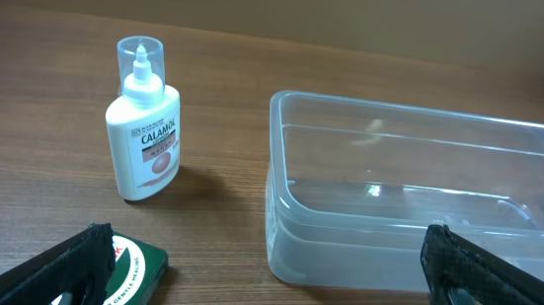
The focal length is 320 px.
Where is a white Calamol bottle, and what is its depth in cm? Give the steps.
Position in the image: (143, 113)
Opposite edges: (107, 122), (180, 122)
Apparent size = 180 - 107 = 73 px
Real size ≈ 5.7 cm
Depth = focal length · real size / apparent size = 320 · 5.7 / 73 = 25.0 cm
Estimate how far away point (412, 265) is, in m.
0.221
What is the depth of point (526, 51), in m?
0.635
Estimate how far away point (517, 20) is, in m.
0.593
